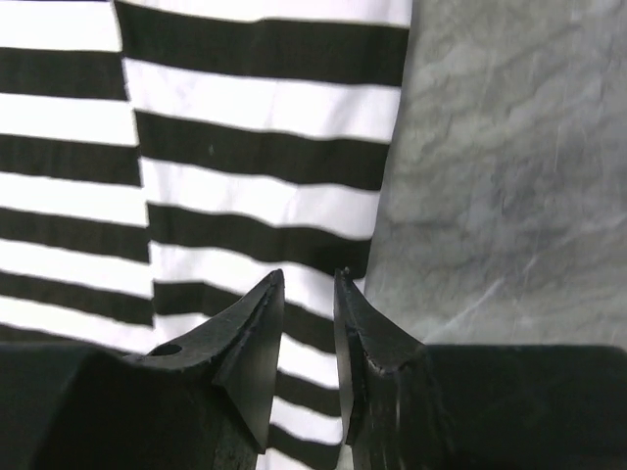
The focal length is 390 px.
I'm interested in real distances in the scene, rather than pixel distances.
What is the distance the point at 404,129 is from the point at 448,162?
0.021 m

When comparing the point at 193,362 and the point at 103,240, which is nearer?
the point at 193,362

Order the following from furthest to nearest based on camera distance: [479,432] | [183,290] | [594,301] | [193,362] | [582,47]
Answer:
[183,290] > [594,301] > [582,47] > [193,362] > [479,432]

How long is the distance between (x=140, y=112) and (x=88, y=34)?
0.037 metres

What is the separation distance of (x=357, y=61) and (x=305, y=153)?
0.037m

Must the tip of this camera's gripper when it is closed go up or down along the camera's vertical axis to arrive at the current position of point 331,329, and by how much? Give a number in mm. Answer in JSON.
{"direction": "down", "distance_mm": 24}

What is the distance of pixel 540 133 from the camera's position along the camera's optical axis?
135mm

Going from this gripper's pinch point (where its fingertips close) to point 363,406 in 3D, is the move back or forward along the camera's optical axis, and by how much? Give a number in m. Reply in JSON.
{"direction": "back", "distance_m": 0.098}

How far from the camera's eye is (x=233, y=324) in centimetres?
9.2

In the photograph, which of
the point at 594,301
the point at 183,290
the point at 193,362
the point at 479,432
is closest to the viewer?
the point at 479,432

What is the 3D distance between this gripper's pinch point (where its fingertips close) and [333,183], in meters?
0.039

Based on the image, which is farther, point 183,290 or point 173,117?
point 183,290

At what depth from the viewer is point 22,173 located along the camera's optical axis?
0.191 m

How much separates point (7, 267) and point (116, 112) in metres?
0.125

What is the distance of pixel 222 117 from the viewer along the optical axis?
15.5cm

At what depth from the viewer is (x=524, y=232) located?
0.481 feet

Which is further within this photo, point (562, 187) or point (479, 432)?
point (562, 187)

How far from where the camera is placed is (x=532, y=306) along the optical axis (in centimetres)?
15.5

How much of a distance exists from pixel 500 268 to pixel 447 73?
0.078 meters

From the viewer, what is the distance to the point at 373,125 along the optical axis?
142mm

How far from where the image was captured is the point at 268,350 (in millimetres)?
115

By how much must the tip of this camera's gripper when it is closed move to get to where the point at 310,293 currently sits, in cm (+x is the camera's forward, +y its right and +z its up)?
(1.7, 0.0, -0.7)

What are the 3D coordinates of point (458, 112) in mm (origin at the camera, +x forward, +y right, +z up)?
(138, 49, 44)

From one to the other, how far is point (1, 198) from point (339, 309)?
197mm

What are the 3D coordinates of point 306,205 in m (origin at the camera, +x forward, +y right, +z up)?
(0.154, -0.006, 0.011)

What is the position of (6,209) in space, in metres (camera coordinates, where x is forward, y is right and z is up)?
(0.201, -0.167, 0.013)

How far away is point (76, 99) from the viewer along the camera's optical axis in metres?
0.169
